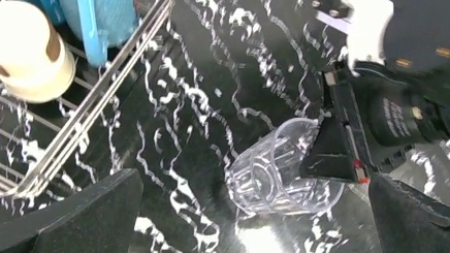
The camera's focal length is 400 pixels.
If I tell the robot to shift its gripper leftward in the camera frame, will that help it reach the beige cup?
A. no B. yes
B
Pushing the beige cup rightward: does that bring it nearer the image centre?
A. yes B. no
A
